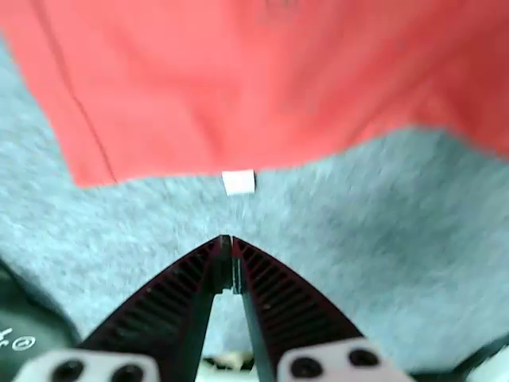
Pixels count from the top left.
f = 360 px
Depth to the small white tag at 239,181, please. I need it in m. The small white tag at 239,181 sits about 0.176 m away.
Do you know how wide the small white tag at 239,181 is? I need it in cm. I'd estimate 1.6 cm.
